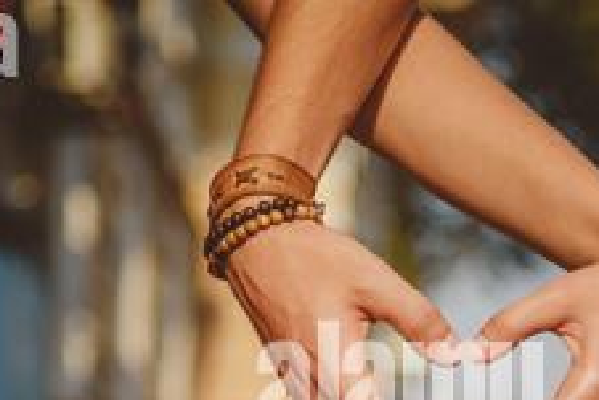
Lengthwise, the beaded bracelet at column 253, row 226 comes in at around 0.067 metres.
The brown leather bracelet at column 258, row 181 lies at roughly 1.203 metres from the camera.
